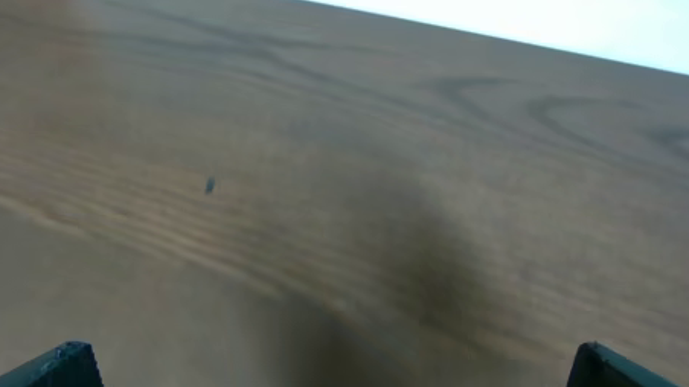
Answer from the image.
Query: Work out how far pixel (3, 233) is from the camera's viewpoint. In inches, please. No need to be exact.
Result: ~14 inches
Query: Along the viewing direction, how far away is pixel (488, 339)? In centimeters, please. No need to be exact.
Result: ~33 centimeters
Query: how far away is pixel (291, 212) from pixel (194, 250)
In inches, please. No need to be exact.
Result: ~3 inches
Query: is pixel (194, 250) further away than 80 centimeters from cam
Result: no
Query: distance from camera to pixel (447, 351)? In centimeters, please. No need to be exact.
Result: ~33 centimeters
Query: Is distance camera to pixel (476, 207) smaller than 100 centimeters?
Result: yes
